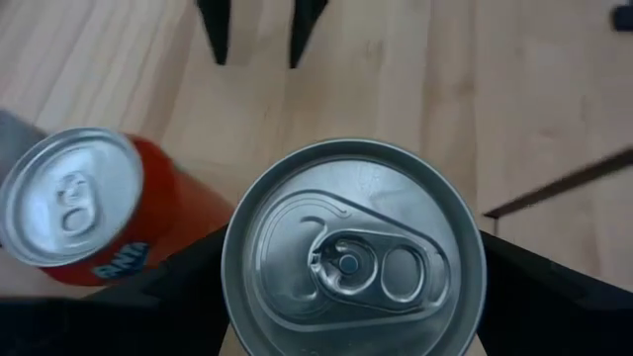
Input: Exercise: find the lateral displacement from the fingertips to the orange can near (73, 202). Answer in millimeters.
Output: 113 to the left
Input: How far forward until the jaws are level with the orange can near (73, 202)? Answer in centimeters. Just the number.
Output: 2.5
